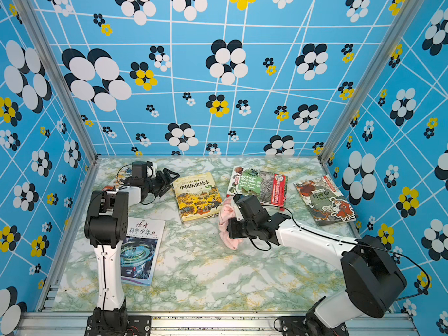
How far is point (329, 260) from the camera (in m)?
0.513
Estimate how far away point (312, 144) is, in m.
1.196
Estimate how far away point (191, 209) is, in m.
1.020
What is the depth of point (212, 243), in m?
0.936
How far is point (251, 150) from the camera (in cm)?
123.6
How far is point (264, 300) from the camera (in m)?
0.806
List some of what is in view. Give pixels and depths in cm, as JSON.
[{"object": "red brown illustrated book", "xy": [328, 206], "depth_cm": 102.2}]
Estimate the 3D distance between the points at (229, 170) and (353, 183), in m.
0.540
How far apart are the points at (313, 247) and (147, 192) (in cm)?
57.3
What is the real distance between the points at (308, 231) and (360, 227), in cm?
61.1
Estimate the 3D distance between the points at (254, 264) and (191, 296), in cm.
25.4
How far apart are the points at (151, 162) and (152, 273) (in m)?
0.444
